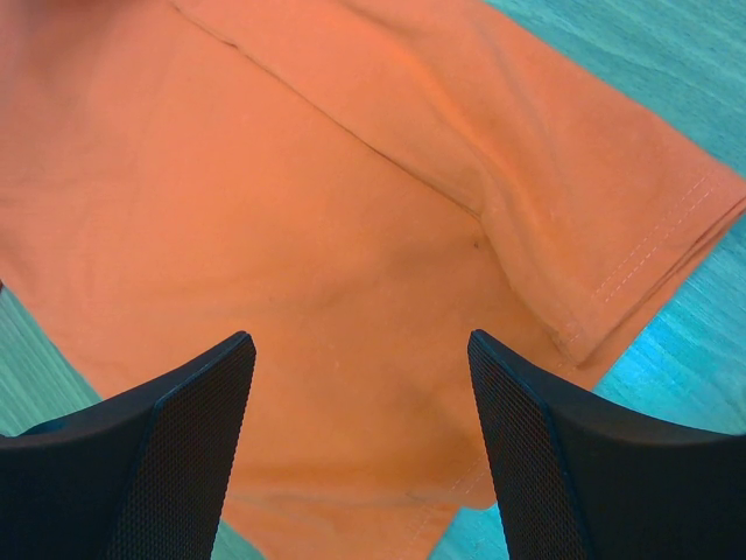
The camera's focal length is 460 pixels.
If the gripper wants to line up with the sleeve at pixel (630, 233), which way should it move laterally?
right
Quick one: in the image, is the sleeve at pixel (630, 233) right of the fabric at pixel (351, 258) or left of it?
right
